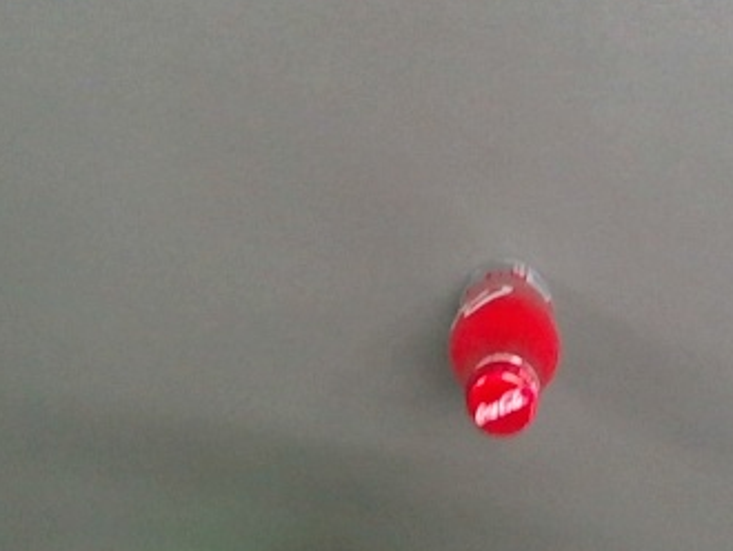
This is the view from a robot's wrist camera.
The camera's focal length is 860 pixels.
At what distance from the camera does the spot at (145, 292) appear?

Approx. 53.4cm.

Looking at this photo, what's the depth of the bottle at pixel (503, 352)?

Approx. 35.0cm.

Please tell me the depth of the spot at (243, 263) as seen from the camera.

Approx. 52.2cm.

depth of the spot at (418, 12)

Approx. 48.2cm.

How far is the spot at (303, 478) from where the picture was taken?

Approx. 54.1cm.

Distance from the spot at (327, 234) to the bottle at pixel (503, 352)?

Approx. 18.7cm.

